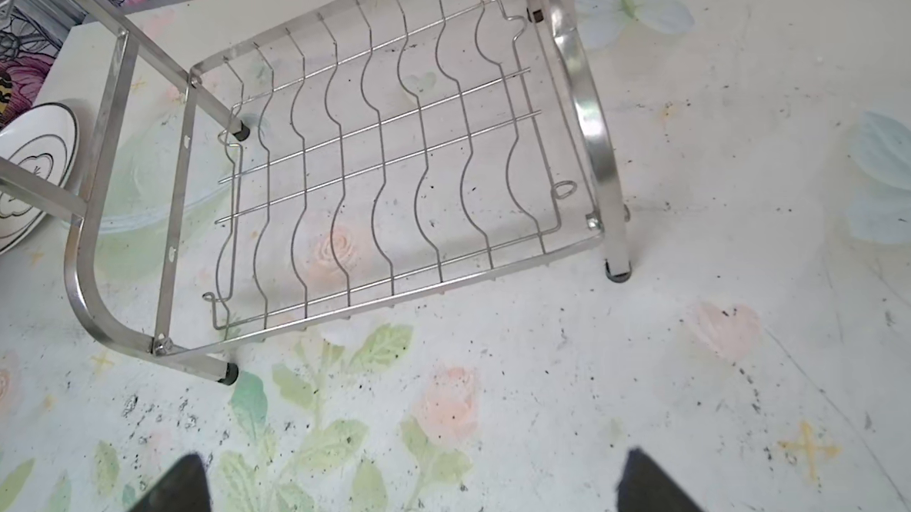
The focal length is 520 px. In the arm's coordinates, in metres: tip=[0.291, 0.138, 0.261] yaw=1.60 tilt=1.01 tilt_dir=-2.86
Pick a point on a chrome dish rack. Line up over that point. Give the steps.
Chrome dish rack: at (375, 145)
Spot straight below the gripper: (572, 481)
Error right in the picture ≈ -0.136 m
Error up in the picture ≈ 0.239 m
Picture right, in the arm's axes = (cos(yaw), sin(yaw)) = (cos(1.60), sin(1.60)) = (-0.029, 1.000)
Picture up, in the arm's axes = (-sin(yaw), cos(yaw)) = (-1.000, -0.029)
Move = error right × picture right + error up × picture up = -0.136 × (-0.029, 1.000) + 0.239 × (-1.000, -0.029) = (-0.235, -0.143) m
New position = tip + move = (0.291, 0.138) + (-0.235, -0.143) = (0.056, -0.005) m
Length of the move = √((-0.235)² + (-0.143)²) = 0.275 m
Already lined up (within 0.02 m)? 0.275 ≥ 0.02, so no
